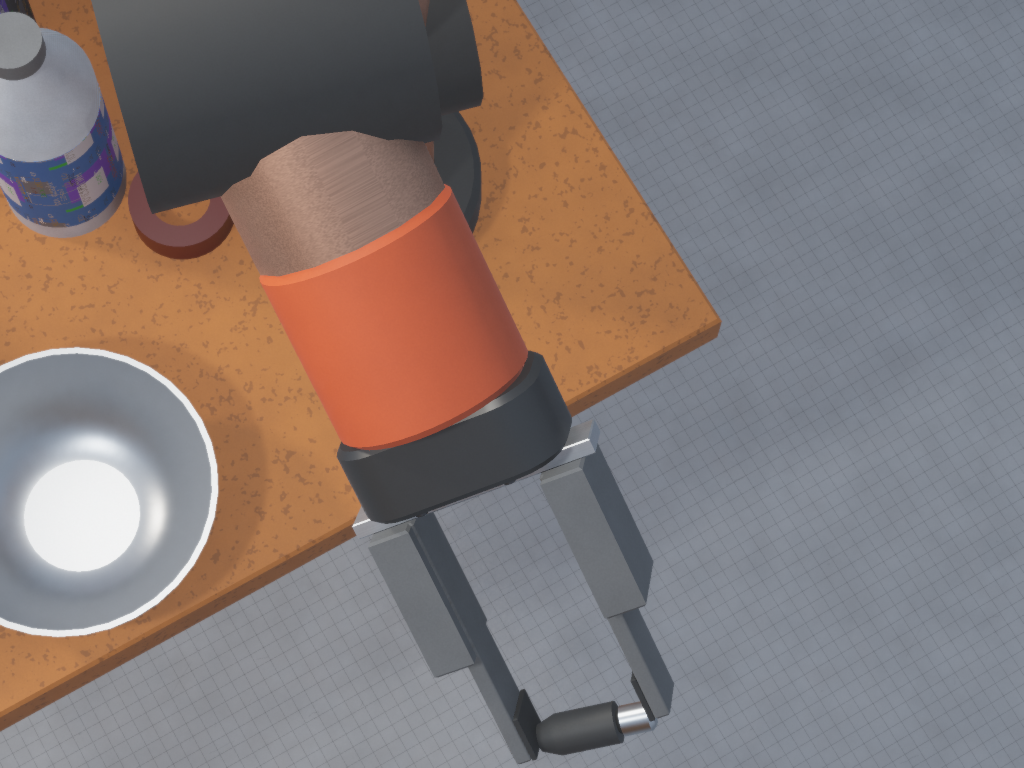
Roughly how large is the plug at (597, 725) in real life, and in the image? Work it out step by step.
True size ≈ 4.2 cm
Opposite edges: (537, 738), (646, 715)
Apparent size = √((646 - 537)² + (738 - 715)²) = 111 px
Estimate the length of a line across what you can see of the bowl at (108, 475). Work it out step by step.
True size ≈ 14.1 cm
Opposite edges: (108, 628), (109, 352)
Apparent size = √((109 - 108)² + (628 - 352)²) = 276 px
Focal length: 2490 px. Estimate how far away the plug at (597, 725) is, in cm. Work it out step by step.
Distance from the camera = focal length × true size / apparent size = 2490 × 4.2 / 111 = 94.2 cm
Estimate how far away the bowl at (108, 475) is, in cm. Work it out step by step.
Distance from the camera = focal length × true size / apparent size = 2490 × 14.1 / 276 = 127.2 cm
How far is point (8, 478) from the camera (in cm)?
128.9
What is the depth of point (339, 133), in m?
0.808
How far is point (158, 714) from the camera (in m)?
2.198
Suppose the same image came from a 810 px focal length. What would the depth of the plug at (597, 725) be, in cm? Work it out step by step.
Distance from the camera = focal length × true size / apparent size = 810 × 4.2 / 111 = 30.6 cm
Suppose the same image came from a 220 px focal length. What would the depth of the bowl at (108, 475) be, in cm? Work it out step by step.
Distance from the camera = focal length × true size / apparent size = 220 × 14.1 / 276 = 11.2 cm
